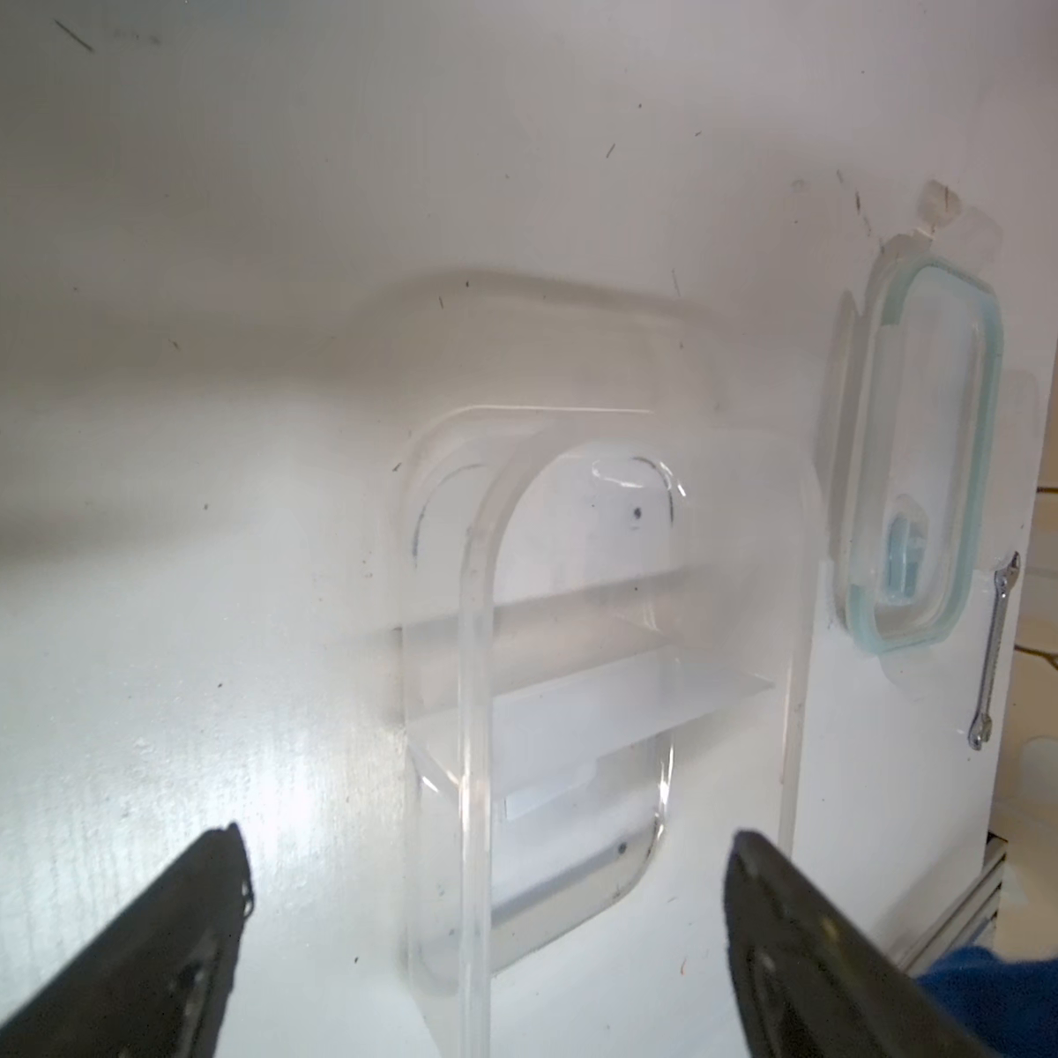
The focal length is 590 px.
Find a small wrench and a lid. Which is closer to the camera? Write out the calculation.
Small wrench: pixel (1007, 570), depth ≈ 45.5 cm
Lid: pixel (924, 350), depth ≈ 34.0 cm
Compare the depths: 34.0 < 45.5
Closer to the camera: lid
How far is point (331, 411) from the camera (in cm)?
15.9
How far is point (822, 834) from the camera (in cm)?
35.2
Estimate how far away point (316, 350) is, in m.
0.155
